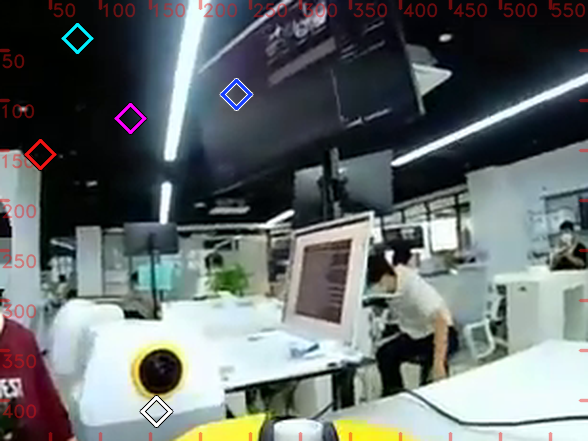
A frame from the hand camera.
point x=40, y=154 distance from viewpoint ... 4.21 m
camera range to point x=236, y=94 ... 0.90 m
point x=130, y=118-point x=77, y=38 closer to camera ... point x=77, y=38
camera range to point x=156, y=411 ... 0.16 m
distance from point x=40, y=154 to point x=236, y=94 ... 4.48 m
